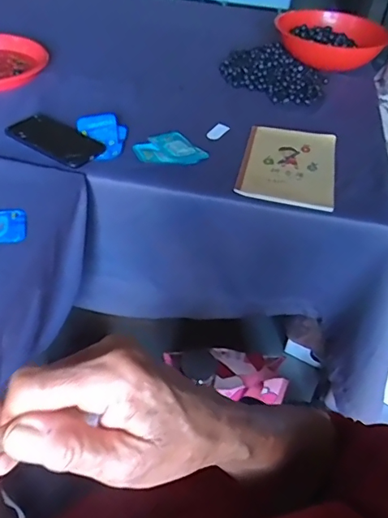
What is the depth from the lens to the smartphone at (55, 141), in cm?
76.6
